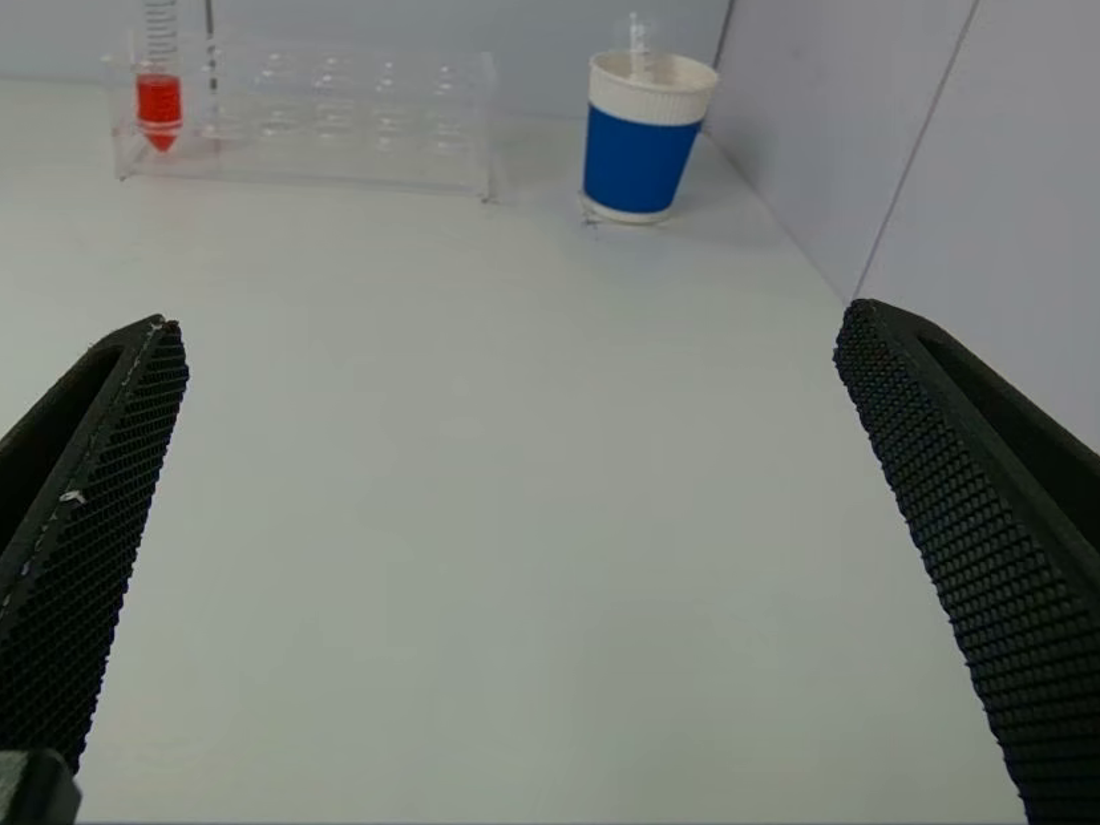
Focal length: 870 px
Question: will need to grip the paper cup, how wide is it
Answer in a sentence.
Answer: For the paper cup, the width is 62 mm.

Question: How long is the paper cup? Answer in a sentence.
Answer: The maximum extent of the paper cup is roughly 105 mm.

